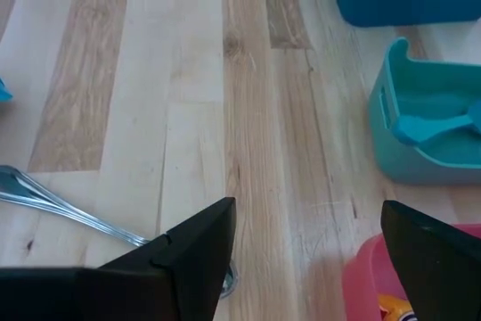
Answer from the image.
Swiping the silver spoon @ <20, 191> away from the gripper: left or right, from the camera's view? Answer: left
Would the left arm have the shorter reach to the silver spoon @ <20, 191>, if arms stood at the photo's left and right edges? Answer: yes
